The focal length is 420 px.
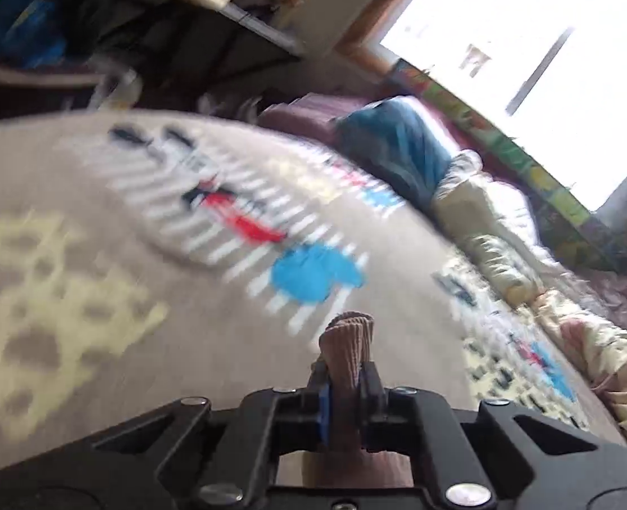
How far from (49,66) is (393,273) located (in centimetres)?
90.5

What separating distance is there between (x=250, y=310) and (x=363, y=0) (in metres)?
1.704

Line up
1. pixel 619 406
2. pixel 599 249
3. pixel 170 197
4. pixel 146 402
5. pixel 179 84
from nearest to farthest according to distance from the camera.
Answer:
1. pixel 146 402
2. pixel 170 197
3. pixel 619 406
4. pixel 599 249
5. pixel 179 84

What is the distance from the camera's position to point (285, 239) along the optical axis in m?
0.488

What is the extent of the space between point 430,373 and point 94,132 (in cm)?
46.8

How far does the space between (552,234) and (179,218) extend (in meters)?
1.642

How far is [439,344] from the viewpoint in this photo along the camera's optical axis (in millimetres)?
501

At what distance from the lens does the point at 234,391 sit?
24.9 centimetres

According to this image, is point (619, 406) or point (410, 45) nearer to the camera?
point (619, 406)

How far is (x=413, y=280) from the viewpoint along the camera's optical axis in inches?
25.81

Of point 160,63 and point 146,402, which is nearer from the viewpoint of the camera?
point 146,402

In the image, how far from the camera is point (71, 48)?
0.764 meters

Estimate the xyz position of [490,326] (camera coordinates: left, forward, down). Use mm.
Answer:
(-320, 704, 129)

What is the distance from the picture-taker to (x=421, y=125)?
1.297 metres

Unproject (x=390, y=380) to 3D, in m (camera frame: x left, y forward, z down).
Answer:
(-0.070, 0.369, 0.116)

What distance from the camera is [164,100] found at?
1599 mm

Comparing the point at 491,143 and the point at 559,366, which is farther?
the point at 491,143

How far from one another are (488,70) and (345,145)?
873 millimetres

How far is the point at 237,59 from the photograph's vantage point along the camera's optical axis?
5.704 feet

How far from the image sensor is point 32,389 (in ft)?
0.532

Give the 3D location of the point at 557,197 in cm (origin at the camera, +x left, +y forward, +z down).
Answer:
(-100.3, 151.6, -25.2)

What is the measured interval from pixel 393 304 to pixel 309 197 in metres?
0.245

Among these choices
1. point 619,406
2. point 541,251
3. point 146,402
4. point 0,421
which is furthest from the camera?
point 541,251
